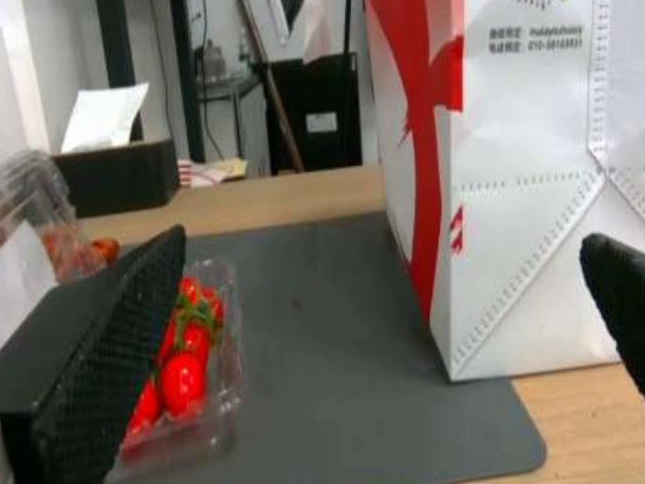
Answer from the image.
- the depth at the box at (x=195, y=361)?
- 12.4 in
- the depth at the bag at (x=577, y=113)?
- 10.7 in
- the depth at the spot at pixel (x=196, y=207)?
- 27.6 in
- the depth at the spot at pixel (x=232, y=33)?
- 96.0 in
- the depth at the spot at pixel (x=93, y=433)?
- 3.2 in
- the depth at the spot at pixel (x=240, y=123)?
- 75.1 in
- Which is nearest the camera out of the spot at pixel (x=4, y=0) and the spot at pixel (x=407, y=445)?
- the spot at pixel (x=407, y=445)
